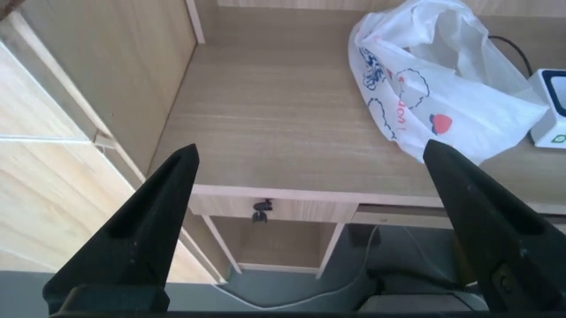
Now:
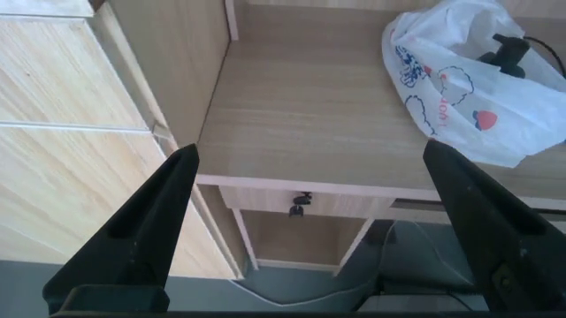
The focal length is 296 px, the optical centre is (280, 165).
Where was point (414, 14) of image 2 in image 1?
[378, 15]
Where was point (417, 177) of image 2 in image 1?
[379, 181]
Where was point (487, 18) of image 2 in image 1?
[453, 17]
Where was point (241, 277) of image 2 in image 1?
[224, 281]
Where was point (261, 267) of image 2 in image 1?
[244, 270]
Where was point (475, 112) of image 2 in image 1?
[431, 116]
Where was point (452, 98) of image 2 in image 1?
[409, 101]
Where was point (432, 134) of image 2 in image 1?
[393, 138]
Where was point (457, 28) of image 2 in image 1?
[424, 28]
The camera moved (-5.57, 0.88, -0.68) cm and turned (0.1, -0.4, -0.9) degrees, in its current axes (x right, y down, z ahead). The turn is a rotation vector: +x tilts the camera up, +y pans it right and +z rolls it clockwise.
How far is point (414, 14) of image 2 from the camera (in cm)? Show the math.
Same point in image 1: (378, 15)
Lens distortion: small
With the camera's turn undone = (378, 15) rotated by (-0.1, 0.4, 0.9) degrees = (383, 17)
Shift in x = 383 - 414 = -31 px
Pixels from centre = 383 - 280 = 103 px
Depth = (focal length · move right - pixels from centre · move ahead) / shift = (296 · (-5.57) - 103 · (-0.68)) / (-31) = (-1648.72 - (-70.04)) / (-31) = -1578.68 / (-31) = 50.9 cm
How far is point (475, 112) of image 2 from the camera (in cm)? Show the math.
Same point in image 1: (431, 116)
Lens distortion: small
With the camera's turn undone = (431, 116) rotated by (-0.1, 0.4, 0.9) degrees = (434, 119)
Shift in x = 434 - 475 = -41 px
Pixels from centre = 434 - 280 = 154 px
Depth = (focal length · move right - pixels from centre · move ahead) / shift = (296 · (-5.57) - 154 · (-0.68)) / (-41) = (-1648.72 - (-104.72)) / (-41) = -1544 / (-41) = 37.7 cm
